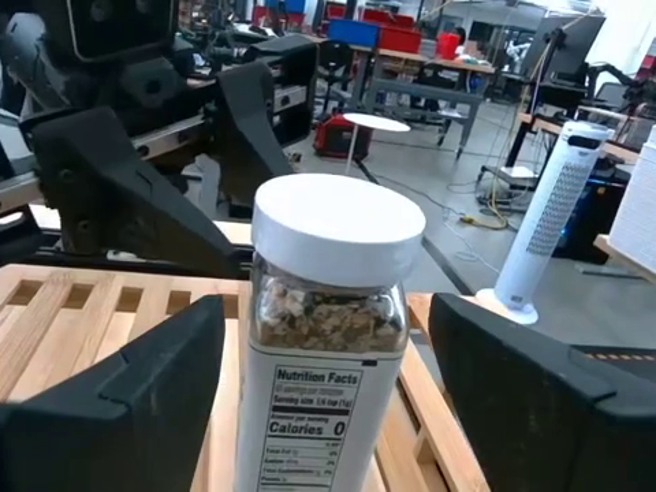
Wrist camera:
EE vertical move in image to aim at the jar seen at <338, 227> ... Up.
